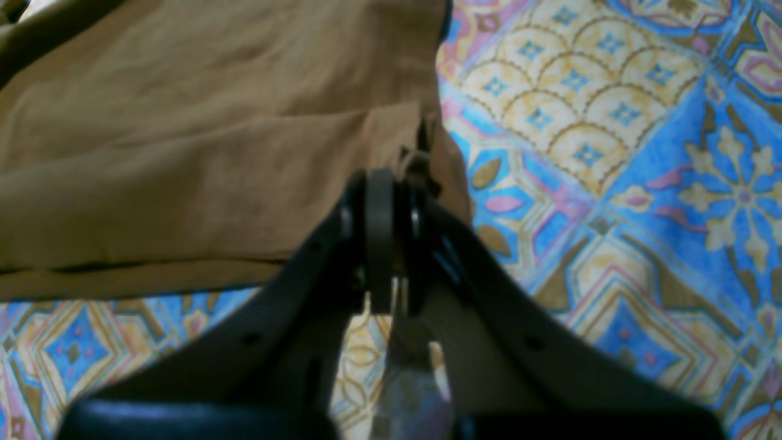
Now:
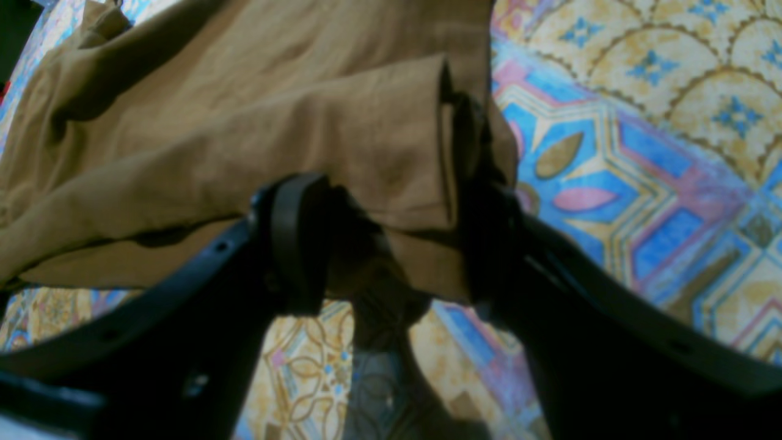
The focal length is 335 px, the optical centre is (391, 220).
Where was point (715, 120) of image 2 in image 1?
[573, 157]
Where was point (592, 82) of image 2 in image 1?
[504, 123]
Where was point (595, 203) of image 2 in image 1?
[511, 207]
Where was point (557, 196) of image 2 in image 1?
[487, 201]
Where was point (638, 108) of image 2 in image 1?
[531, 145]
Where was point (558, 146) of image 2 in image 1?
[485, 167]
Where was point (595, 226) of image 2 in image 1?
[511, 222]
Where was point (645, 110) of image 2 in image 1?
[535, 146]
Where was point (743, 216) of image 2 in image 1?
[590, 216]
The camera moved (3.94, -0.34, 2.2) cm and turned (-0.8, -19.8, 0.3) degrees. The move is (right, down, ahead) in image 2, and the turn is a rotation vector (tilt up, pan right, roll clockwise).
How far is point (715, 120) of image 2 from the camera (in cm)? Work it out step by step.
Same point in image 1: (573, 157)
Lens distortion: small
With the camera's turn undone = (573, 157) rotated by (0.8, 19.8, -0.3) degrees = (768, 129)
Shift in x = 768 − 715 = 53 px
Pixels from centre = 768 − 391 = 377 px
Depth = (focal length × move right − pixels from centre × move ahead) / shift = (335 × 3.94 − 377 × 2.2) / 53 = (1319.9 − 829.4) / 53 = 490.5 / 53 = 9.3 cm
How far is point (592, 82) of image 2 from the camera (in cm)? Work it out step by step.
Same point in image 1: (504, 123)
Lens distortion: small
With the camera's turn undone = (504, 123) rotated by (0.8, 19.8, -0.3) degrees = (657, 96)
Shift in x = 657 − 592 = 65 px
Pixels from centre = 657 − 391 = 266 px
Depth = (focal length × move right − pixels from centre × move ahead) / shift = (335 × 3.94 − 266 × 2.2) / 65 = (1319.9 − 585.2) / 65 = 734.7 / 65 = 11.3 cm
